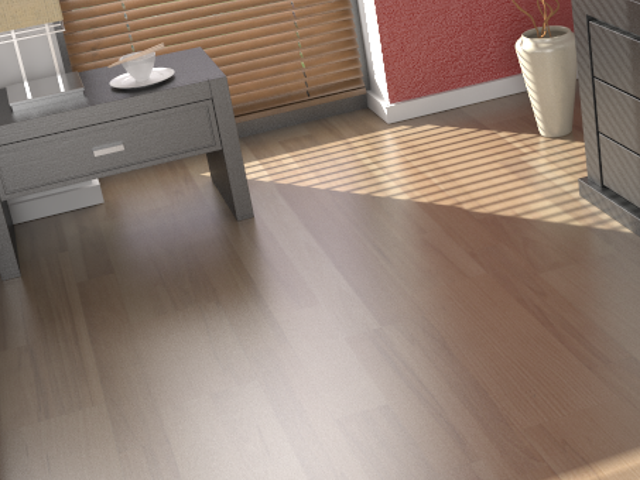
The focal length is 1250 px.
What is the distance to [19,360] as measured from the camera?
9.97ft

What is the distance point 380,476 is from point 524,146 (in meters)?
1.72

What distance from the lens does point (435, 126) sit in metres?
4.11

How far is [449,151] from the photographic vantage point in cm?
387

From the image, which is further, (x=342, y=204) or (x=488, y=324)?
(x=342, y=204)

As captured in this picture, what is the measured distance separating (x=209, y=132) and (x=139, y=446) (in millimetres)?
1171

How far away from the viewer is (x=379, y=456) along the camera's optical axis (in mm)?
2395

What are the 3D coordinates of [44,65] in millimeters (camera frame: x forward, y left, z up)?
(3774, 805, 515)

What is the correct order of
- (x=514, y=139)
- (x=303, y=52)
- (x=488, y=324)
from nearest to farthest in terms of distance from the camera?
(x=488, y=324)
(x=514, y=139)
(x=303, y=52)

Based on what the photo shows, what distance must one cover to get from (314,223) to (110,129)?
0.60 meters

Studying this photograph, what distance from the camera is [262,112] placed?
427cm

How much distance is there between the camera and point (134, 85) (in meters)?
3.50

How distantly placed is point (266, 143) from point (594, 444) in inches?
85.2

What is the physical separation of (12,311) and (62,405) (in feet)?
1.92

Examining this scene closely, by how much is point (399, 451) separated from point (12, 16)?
1715 millimetres

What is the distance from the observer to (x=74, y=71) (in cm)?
408

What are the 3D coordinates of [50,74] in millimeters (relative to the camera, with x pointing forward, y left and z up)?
(3785, 791, 492)

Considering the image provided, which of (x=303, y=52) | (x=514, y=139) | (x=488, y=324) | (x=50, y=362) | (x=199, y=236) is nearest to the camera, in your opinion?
(x=488, y=324)

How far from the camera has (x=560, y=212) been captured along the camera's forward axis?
3.30 metres

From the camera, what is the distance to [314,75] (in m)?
4.28

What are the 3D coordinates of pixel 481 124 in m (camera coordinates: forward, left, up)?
(4.05, -0.52, 0.38)

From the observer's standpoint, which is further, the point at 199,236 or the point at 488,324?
the point at 199,236

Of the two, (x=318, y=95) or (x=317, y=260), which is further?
(x=318, y=95)
